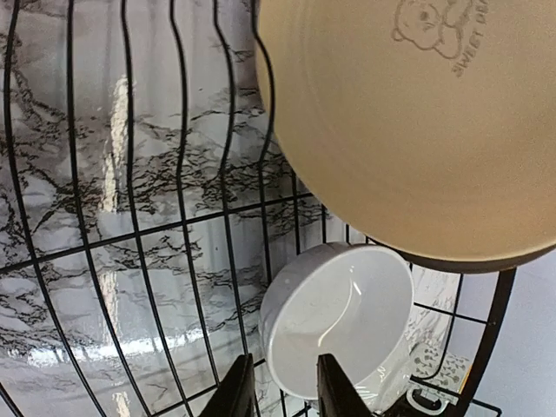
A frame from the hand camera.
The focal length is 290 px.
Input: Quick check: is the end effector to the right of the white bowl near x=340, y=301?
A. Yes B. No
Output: B
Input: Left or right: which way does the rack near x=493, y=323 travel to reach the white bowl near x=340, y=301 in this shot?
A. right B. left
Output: B
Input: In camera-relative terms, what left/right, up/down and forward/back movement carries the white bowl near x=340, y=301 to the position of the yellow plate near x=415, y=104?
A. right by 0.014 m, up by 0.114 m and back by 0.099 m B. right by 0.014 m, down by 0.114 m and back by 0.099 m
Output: A
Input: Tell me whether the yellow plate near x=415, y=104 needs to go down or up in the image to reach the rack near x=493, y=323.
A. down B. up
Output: A
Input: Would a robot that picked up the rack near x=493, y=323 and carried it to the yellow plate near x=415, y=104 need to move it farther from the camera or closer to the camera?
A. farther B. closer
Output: B
